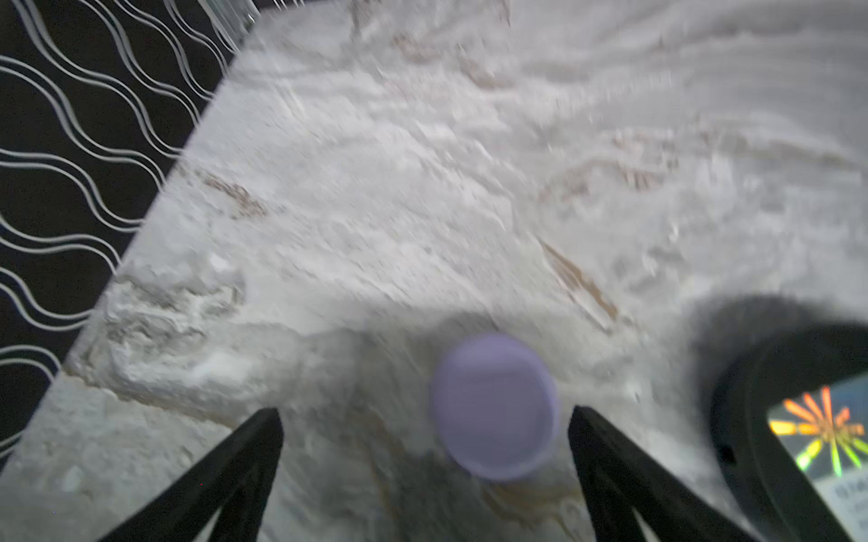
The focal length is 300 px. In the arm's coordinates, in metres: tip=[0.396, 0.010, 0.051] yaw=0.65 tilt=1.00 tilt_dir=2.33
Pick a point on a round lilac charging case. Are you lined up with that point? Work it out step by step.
Round lilac charging case: pixel (496, 406)
Spot straight below the gripper: (440, 431)
Gap right in the picture ≈ 0.022 m
Gap up in the picture ≈ 0.007 m
Picture right, in the arm's axes = (cos(yaw), sin(yaw)) = (cos(0.65), sin(0.65)) = (0.796, 0.605)
Picture up, in the arm's axes = (-sin(yaw), cos(yaw)) = (-0.605, 0.796)
Move = gap right × picture right + gap up × picture up = 0.022 × (0.796, 0.605) + 0.007 × (-0.605, 0.796) = (0.013, 0.019) m
New position = tip + move = (0.396, 0.010) + (0.013, 0.019) = (0.409, 0.029) m
Distance to move = √(0.013² + 0.019²) = 0.023 m
Lined up (within 0.02 m)? 0.023 ≥ 0.02, so no
